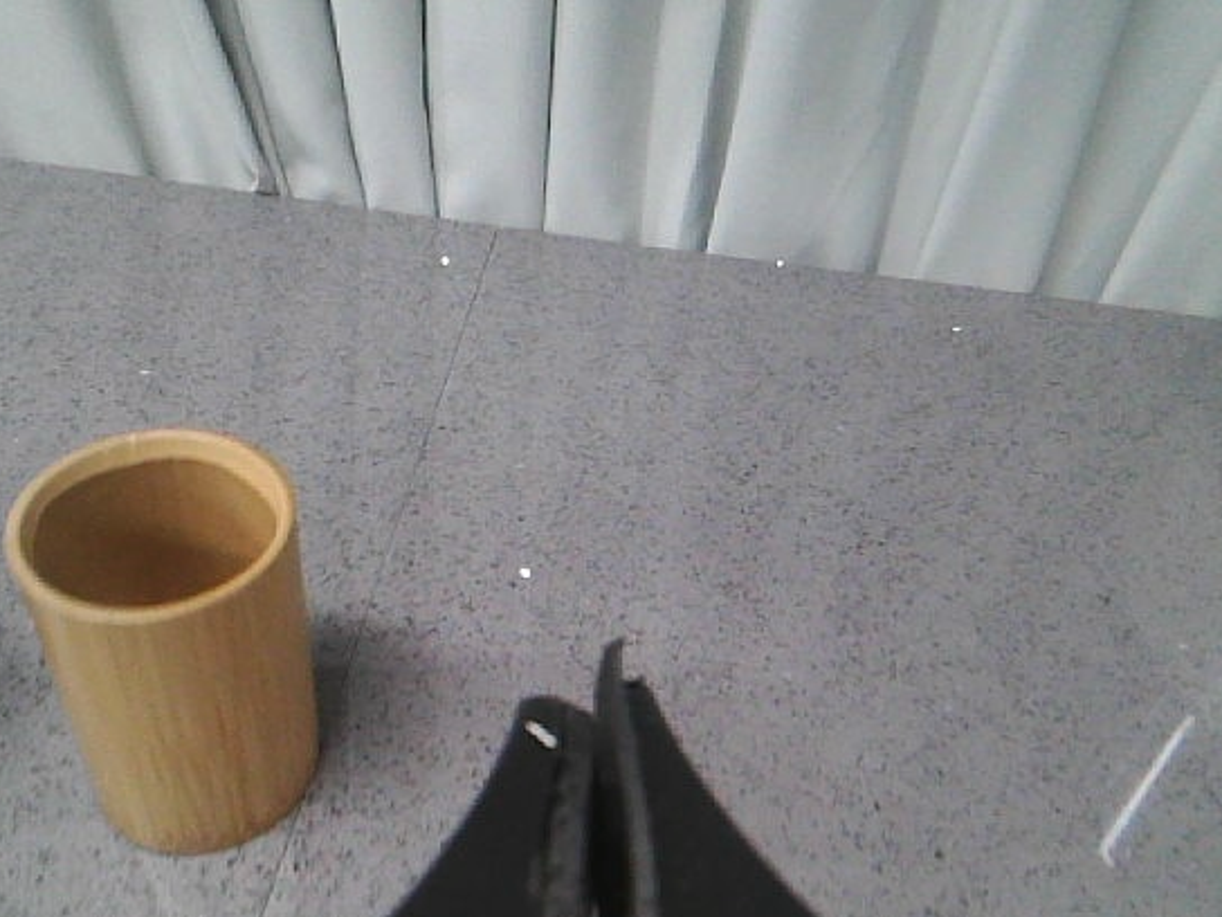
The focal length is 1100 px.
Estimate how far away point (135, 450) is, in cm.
35.4
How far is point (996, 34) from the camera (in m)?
0.621
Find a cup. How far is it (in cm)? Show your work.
Location: (153, 551)
Endpoints: (140, 431), (183, 852)
Size in the image = √((183 − 140)² + (852 − 431)²) = 423 px
Real size ≈ 14.7 cm
Distance from the camera = focal length × real size / size in the image = 1100 × 14.7 / 423 = 38.2 cm
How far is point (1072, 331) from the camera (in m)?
0.695
